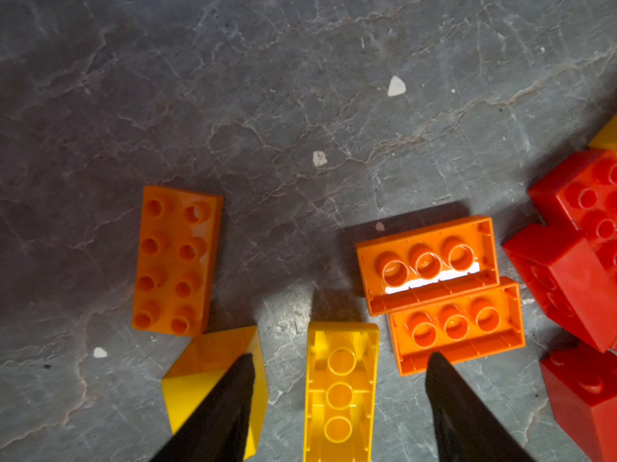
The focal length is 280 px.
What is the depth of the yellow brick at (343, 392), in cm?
13.2
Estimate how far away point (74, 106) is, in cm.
12.8
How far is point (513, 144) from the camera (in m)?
0.14
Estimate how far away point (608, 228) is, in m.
0.13
